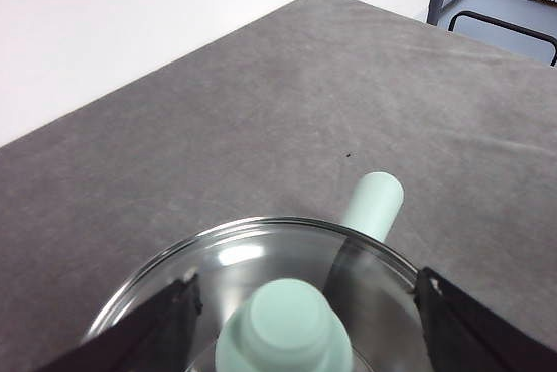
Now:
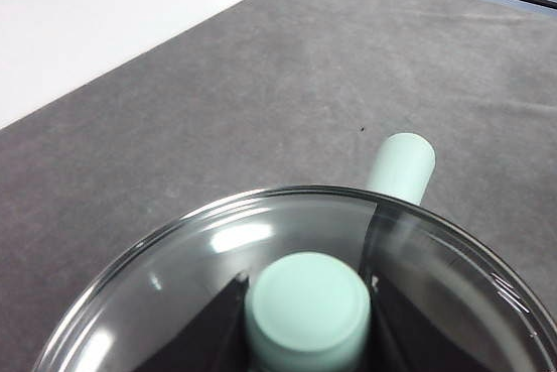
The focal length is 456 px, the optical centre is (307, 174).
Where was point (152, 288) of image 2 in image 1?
hidden
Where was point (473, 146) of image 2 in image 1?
[446, 177]
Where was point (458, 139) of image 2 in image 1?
[433, 170]
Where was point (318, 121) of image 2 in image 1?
[309, 146]
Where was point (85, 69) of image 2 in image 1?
[98, 85]
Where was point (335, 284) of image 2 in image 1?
[306, 301]
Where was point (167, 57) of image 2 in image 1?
[174, 77]
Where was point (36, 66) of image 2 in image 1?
[55, 81]
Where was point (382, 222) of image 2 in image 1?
[349, 250]
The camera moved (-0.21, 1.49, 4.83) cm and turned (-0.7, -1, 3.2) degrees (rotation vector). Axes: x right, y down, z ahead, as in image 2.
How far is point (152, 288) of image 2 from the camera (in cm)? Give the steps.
Match in image 1: hidden, so can't triangulate
Depth ≈ 16.3 cm
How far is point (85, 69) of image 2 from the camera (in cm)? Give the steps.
Match in image 1: (98, 85)
Lens distortion: small
Without the rotation = (98, 85) rotated by (0.7, 1, -3.2) degrees = (102, 91)
Parallax in y = 91 − 69 = 22 px
Pixels from centre = 91 − 174 = -83 px
Depth = (focal length × move down − pixels from centre × move ahead) / parallax = (456 × 1.49 − (-83) × 4.83) / 22 = (679.44 − (-400.89)) / 22 = 1080.33 / 22 = 49.1 cm
